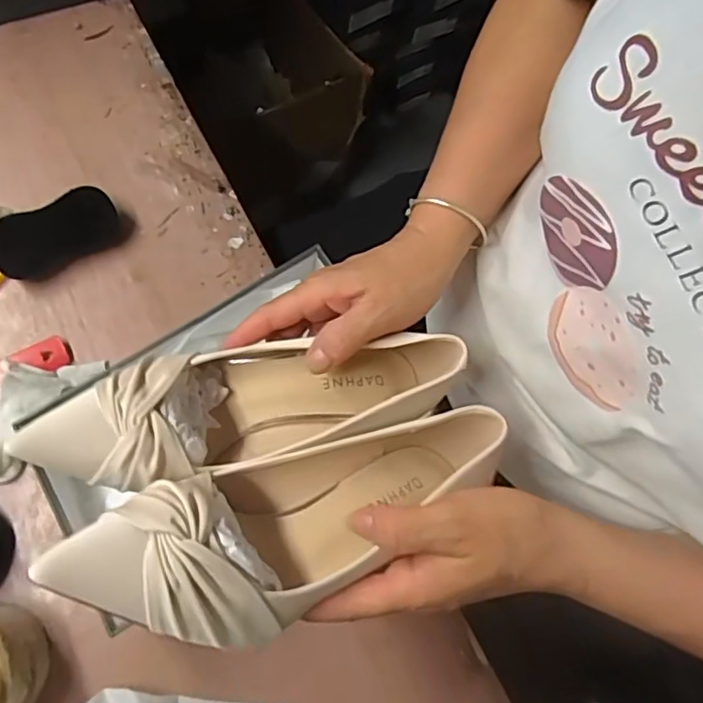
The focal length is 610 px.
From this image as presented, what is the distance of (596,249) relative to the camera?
10.99 inches

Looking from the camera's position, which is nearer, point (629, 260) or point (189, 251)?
point (629, 260)

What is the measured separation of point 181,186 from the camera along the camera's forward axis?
0.62 metres

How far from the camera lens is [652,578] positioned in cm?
32.9

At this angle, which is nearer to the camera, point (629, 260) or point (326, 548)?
point (629, 260)

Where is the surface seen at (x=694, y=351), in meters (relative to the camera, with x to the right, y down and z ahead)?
(0.129, -0.003, 0.255)

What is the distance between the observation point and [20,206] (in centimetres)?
60.4

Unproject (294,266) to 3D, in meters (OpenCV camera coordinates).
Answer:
(-0.054, -0.080, 0.538)

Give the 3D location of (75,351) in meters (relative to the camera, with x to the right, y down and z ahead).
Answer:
(-0.277, -0.002, 0.577)

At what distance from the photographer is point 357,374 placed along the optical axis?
39.1cm

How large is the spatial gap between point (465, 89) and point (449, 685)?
18.70 inches

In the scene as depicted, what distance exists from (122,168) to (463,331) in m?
0.42

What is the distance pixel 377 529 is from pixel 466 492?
0.168 ft

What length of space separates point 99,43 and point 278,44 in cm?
72.5

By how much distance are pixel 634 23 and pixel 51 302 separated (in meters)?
0.54

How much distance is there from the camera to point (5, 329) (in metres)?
0.57

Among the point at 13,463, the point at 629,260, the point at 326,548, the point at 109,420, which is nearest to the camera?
the point at 629,260

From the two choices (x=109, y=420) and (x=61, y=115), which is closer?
(x=109, y=420)

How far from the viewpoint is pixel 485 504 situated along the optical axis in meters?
0.33

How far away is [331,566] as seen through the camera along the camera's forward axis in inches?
13.32

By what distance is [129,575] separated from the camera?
27.4 cm

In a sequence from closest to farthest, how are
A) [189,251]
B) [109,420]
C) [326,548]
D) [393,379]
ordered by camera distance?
[109,420] < [326,548] < [393,379] < [189,251]

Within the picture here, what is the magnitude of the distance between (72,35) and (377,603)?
0.70 m
